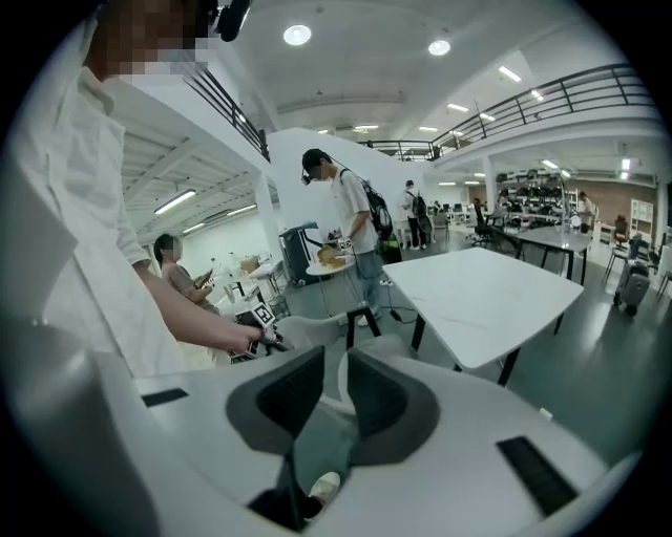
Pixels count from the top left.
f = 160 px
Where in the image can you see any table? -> [483, 299]
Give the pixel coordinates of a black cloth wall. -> Can't see any black cloth wall.
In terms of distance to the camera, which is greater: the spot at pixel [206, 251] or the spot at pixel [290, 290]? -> The spot at pixel [206, 251].
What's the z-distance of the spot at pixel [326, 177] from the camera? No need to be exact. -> Approximately 1.1 meters.
